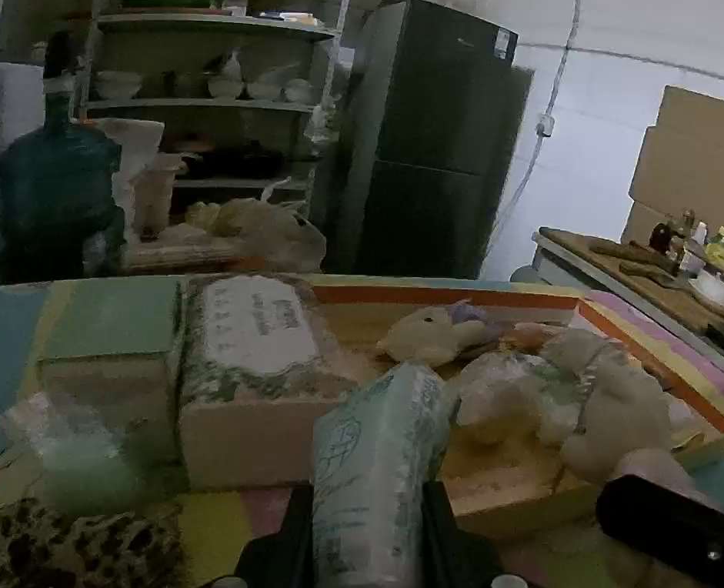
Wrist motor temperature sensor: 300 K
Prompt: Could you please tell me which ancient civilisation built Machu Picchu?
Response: The Inca

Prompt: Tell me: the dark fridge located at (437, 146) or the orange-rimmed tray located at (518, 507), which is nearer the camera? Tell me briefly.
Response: The orange-rimmed tray sits closer.

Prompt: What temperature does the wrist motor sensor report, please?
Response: 300 K

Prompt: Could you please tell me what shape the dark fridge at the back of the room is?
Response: Tall and rectangular

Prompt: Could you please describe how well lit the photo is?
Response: Rather dim

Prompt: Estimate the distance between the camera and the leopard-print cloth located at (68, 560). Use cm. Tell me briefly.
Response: Roughly 12 cm from the viewpoint.

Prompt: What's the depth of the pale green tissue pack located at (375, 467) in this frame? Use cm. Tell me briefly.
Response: The depth is 10 cm.

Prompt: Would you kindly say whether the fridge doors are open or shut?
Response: They are shut

